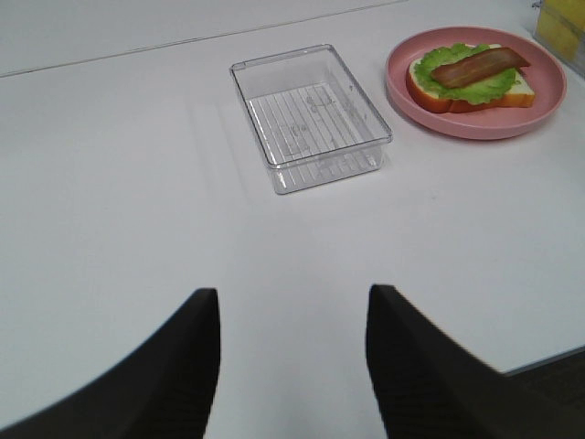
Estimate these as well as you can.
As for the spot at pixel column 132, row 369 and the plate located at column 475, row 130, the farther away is the plate located at column 475, row 130.
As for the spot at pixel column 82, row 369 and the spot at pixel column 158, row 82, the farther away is the spot at pixel column 158, row 82.
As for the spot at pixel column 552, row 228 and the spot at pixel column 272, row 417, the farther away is the spot at pixel column 552, row 228.
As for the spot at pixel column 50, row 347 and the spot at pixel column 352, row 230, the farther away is the spot at pixel column 352, row 230.
